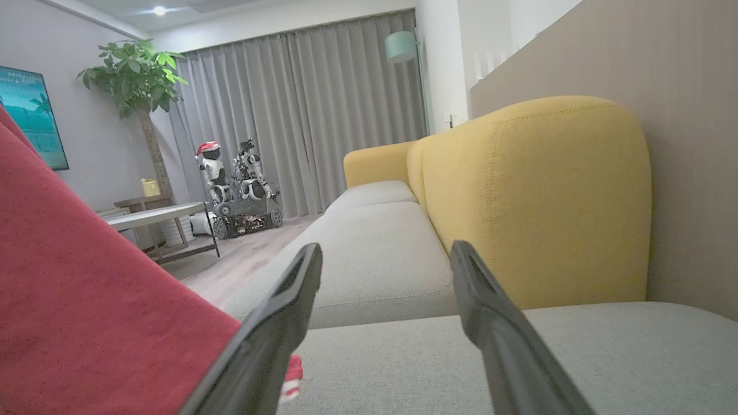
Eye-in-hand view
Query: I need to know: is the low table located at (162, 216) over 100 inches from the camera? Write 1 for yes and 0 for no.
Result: 0
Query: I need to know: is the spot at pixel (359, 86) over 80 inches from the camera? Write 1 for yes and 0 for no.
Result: 1
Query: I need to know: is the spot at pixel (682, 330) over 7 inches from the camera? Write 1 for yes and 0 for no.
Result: 1
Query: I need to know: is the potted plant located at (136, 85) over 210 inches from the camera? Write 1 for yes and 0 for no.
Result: 0
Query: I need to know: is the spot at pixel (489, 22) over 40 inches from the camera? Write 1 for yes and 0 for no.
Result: 1
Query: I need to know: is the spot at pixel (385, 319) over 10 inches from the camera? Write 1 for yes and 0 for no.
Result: 1
